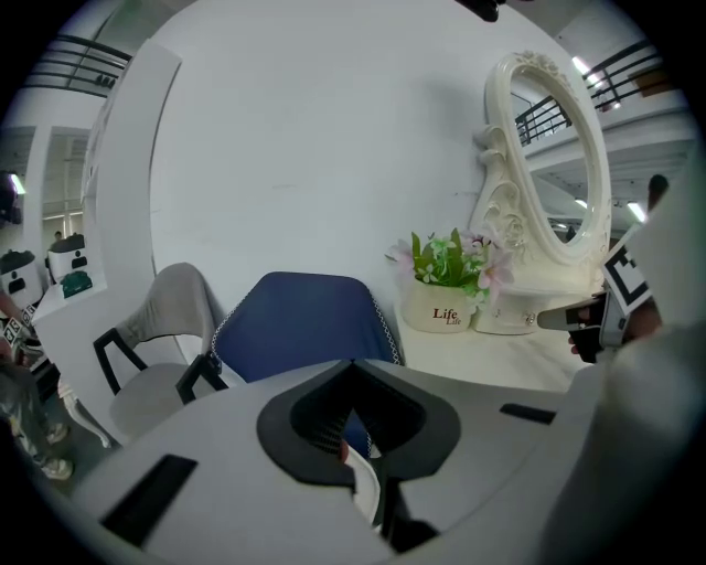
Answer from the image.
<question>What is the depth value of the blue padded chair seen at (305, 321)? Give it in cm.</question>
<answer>The camera is 34.9 cm from the blue padded chair seen at (305, 321).</answer>
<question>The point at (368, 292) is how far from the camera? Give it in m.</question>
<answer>Somewhere near 0.377 m.</answer>
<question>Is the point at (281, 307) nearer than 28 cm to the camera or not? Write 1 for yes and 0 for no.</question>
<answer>0</answer>
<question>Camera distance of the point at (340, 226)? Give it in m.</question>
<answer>The point at (340, 226) sits about 0.364 m away.</answer>
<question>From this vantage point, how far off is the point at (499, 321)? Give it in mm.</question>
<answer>Maybe 219 mm.</answer>
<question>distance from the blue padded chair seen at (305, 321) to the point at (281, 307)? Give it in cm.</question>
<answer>It comes to 6.8 cm.</answer>
